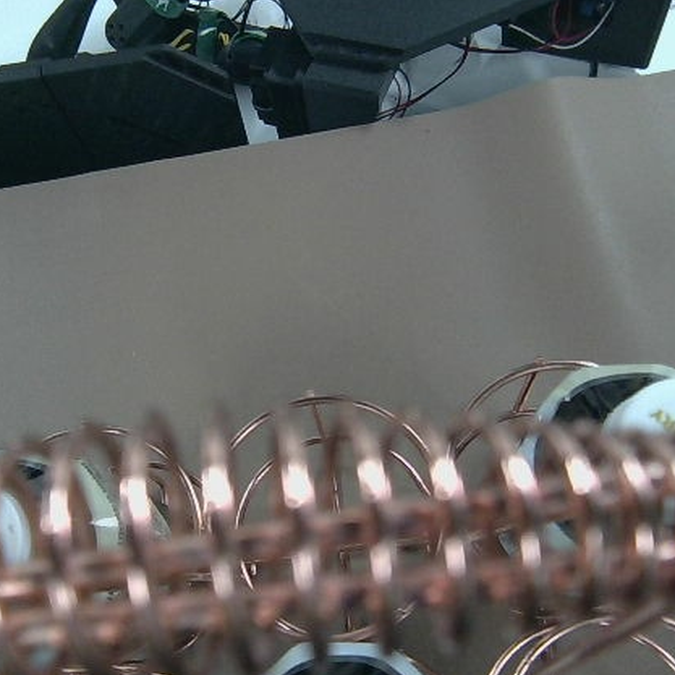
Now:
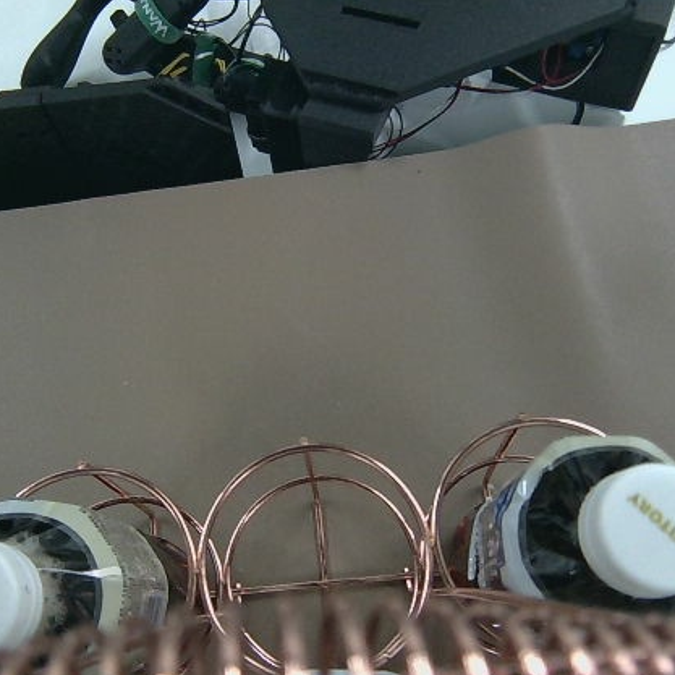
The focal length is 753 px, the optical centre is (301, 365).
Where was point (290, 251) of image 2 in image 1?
[297, 216]
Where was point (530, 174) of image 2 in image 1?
[542, 128]
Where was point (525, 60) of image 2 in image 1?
[534, 17]
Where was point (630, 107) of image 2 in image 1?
[645, 64]
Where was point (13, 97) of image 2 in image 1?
[13, 71]
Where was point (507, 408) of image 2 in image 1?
[525, 366]
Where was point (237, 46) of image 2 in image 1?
[240, 20]
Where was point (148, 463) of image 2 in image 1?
[158, 433]
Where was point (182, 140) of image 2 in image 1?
[185, 109]
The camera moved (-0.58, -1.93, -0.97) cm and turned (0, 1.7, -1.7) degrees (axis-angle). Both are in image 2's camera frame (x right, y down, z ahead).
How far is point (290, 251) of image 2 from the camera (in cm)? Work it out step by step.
Same point in image 1: (297, 216)
Lens distortion: small
Without the rotation = (297, 216) rotated by (0, -1.7, 1.7) degrees = (279, 216)
Shift in y = 216 - 251 = -35 px
Pixels from centre = 216 - 365 = -149 px
Depth = (focal length · move down - pixels from centre · move ahead) / shift = (753 · (-1.93) - (-149) · (-0.97)) / (-35) = (-1453.29 - 144.53) / (-35) = -1597.82 / (-35) = 45.7 cm
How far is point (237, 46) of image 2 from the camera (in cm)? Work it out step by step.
Same point in image 1: (240, 20)
Lens distortion: small
Without the rotation = (240, 20) rotated by (0, -1.7, 1.7) degrees = (228, 17)
Shift in y = 17 - 46 = -29 px
Pixels from centre = 17 - 365 = -348 px
Depth = (focal length · move down - pixels from centre · move ahead) / shift = (753 · (-1.93) - (-348) · (-0.97)) / (-29) = (-1453.29 - 337.56) / (-29) = -1790.85 / (-29) = 61.8 cm
